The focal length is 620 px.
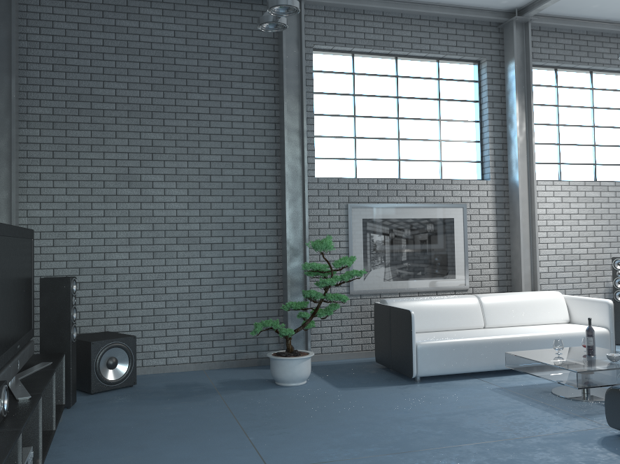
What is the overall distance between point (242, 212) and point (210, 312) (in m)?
1.09

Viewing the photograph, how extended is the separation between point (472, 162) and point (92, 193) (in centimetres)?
444

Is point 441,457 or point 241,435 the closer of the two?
point 441,457

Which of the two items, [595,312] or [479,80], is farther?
[479,80]

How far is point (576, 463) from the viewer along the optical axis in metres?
3.55

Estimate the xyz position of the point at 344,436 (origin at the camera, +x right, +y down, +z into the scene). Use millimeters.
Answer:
(228, 1350, 4123)

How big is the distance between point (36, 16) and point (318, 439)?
15.9 ft

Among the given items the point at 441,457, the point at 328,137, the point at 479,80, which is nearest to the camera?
the point at 441,457

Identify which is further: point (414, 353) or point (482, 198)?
point (482, 198)

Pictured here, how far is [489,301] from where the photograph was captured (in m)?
6.55

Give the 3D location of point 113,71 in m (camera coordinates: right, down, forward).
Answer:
(-1.99, -1.62, 6.23)

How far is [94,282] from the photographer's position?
6.13 m

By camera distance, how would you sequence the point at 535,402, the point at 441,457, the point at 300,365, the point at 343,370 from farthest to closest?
the point at 343,370 > the point at 300,365 > the point at 535,402 > the point at 441,457

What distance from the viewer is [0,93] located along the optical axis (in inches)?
226

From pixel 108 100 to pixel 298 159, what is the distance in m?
2.01

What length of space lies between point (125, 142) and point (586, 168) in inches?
227

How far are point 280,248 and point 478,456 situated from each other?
346 centimetres

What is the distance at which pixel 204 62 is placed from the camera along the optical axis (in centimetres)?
650

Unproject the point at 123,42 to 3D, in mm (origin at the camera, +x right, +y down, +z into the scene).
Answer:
(-1897, -1925, 6266)

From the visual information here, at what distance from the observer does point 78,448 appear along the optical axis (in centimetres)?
398

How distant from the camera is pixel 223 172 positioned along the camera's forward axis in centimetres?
653

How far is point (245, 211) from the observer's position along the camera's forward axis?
21.6 ft

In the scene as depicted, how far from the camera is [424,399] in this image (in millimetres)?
5052
